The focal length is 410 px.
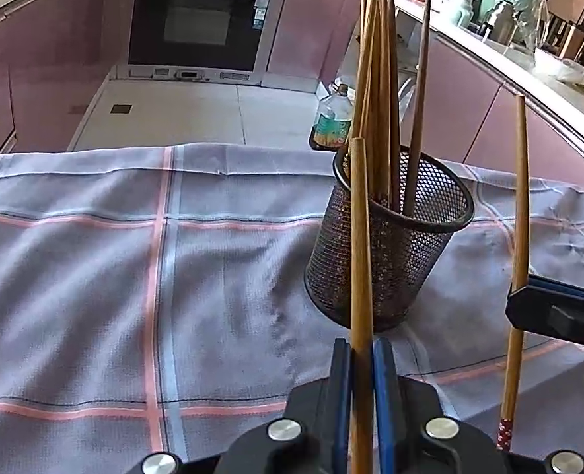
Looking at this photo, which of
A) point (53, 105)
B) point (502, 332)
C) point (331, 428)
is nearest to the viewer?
point (331, 428)

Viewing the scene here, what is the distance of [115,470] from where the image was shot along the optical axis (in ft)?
0.531

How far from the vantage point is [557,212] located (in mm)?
437

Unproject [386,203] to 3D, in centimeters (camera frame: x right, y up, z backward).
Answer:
(6.0, 2.2, -25.2)

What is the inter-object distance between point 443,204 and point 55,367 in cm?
26.3

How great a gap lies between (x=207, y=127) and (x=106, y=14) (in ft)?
3.001

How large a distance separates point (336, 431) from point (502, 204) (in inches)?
16.72

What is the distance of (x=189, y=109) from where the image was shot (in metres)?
1.987

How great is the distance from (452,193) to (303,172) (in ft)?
0.528

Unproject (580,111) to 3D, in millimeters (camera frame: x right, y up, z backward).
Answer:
(599, 278, -674)

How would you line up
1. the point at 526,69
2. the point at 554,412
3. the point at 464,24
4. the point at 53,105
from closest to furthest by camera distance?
the point at 554,412
the point at 526,69
the point at 53,105
the point at 464,24

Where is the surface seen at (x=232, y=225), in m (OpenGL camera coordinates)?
(-0.046, 0.009, -0.313)

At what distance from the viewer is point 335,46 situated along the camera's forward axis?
7.191 feet

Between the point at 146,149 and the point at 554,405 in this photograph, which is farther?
the point at 146,149

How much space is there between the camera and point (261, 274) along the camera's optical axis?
0.281 meters

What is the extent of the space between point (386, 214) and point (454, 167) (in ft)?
0.951

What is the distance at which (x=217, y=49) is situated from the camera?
2.142m

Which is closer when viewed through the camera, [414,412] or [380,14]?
[414,412]

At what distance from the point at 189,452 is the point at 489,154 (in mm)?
1041

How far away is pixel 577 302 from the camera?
0.423ft

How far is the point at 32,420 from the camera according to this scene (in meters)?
0.167

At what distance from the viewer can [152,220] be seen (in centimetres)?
29.8

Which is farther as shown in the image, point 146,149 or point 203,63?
point 203,63
